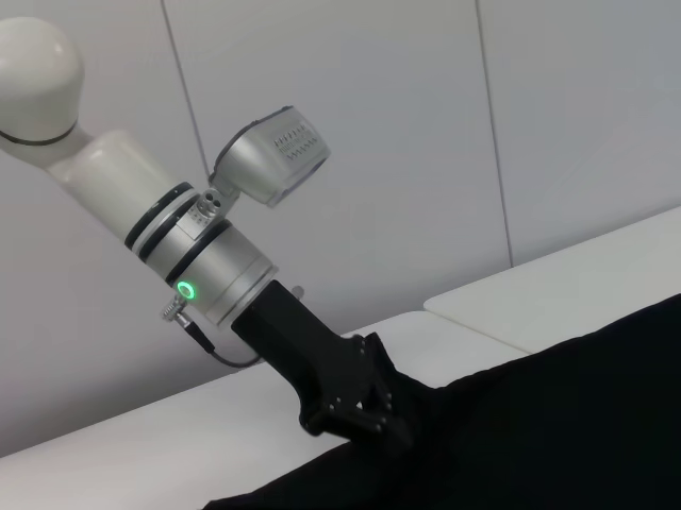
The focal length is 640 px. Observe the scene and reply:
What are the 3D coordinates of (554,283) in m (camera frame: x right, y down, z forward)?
(0.268, 0.034, 0.836)

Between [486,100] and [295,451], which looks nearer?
[295,451]

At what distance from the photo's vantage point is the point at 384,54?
2.685 feet

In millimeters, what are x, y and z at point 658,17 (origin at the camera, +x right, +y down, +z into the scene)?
(461, -356, 964)

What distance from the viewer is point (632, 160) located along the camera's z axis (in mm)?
1010

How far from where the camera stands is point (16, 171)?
0.697m

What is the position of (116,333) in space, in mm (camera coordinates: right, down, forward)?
(-274, 91, 773)

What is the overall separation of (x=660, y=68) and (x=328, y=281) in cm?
60.7

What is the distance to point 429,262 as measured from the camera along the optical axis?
0.914 m

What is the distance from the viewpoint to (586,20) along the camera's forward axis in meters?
0.918

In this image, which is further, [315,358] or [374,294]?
[374,294]

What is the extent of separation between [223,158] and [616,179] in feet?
2.498

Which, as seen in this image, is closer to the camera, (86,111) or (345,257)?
(86,111)

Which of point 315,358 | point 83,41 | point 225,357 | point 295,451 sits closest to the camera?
point 315,358

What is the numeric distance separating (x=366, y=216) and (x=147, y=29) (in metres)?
0.346

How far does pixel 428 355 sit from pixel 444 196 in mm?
280

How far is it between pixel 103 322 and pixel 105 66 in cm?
29.2

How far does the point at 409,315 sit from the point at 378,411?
379 mm

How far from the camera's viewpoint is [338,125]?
0.818m

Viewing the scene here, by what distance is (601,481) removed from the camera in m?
0.433

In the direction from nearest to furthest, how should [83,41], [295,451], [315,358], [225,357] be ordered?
[315,358] < [295,451] < [83,41] < [225,357]

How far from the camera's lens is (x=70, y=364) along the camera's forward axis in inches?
29.95

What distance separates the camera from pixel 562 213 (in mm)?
981
